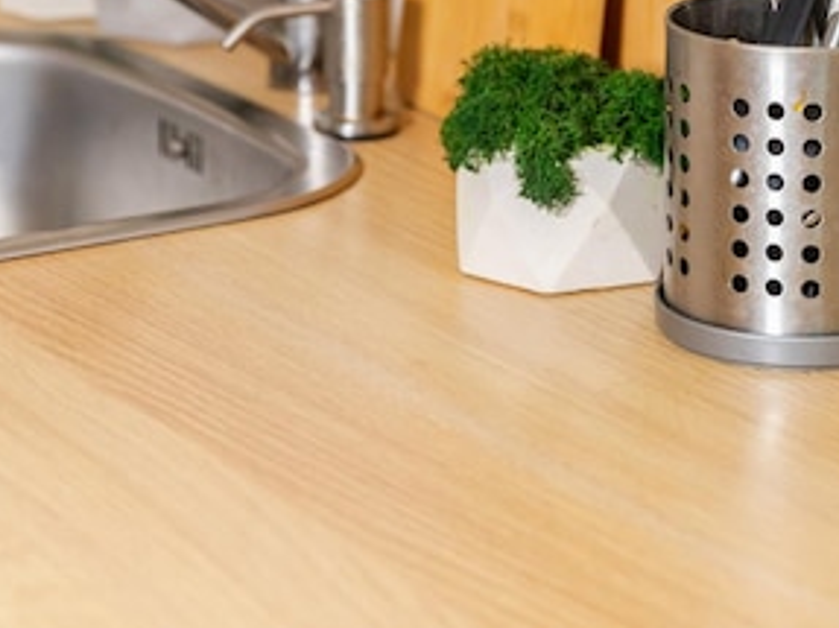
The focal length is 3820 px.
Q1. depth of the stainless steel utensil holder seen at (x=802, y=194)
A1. About 1.58 m

